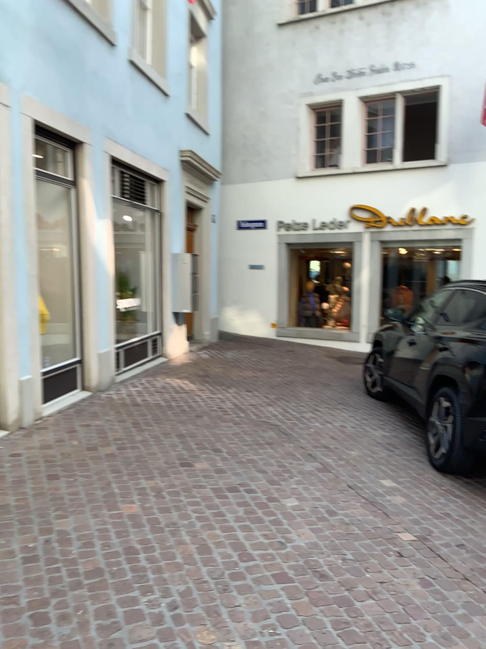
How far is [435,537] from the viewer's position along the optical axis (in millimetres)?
3225

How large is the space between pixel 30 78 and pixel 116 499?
11.6ft

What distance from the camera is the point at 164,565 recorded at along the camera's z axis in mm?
2629

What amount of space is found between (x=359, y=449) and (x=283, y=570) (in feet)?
7.27

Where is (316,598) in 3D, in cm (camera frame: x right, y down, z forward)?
(33, 127, 248)

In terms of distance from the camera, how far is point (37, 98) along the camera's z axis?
15.2ft

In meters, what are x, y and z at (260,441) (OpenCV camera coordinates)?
(0.15, 1.04, 4.72)

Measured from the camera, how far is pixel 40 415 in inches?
189

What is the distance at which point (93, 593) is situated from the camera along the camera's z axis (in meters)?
2.37

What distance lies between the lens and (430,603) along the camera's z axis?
100 inches

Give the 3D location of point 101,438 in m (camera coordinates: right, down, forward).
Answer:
(-1.16, 0.94, 4.38)

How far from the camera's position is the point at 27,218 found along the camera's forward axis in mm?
4500

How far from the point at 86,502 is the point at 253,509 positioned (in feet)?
3.32

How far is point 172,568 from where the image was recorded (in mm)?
2615

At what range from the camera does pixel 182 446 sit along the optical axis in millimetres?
4387

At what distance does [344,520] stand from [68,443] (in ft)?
7.18
